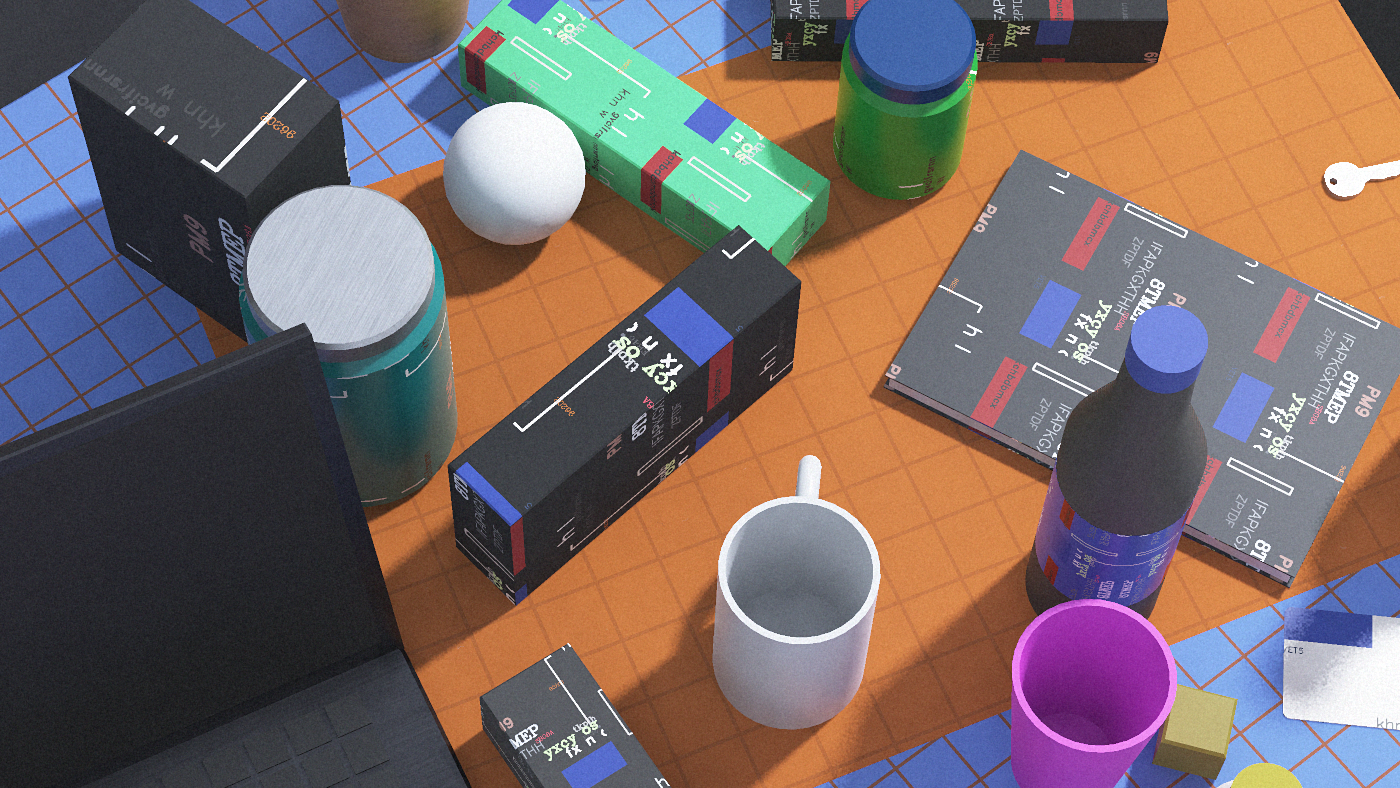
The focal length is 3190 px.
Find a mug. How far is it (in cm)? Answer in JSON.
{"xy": [794, 593], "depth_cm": 143.0}
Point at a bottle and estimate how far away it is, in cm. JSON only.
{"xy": [1125, 474], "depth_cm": 129.1}
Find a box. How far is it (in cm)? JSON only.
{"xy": [624, 414], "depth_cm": 137.8}
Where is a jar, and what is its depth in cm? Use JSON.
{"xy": [362, 326], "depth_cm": 132.1}
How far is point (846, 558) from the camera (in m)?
1.377
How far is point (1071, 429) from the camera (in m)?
1.313
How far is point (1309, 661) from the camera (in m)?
1.424
